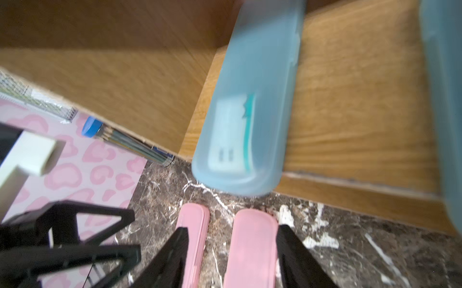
For alignment with the pink case located at (251, 270), what lateral step should the arm take, in centimeters? Answer in a sentence.

It's 3.2 cm to the right.

So how far away from us is the pink case located at (251, 270) in this picture, in centimeters? Answer in a sentence.

Its depth is about 24.1 cm.

In the camera's picture, would you move the gripper up or down to point at the pink case located at (251, 270)? Answer in a sentence.

Camera frame says down.

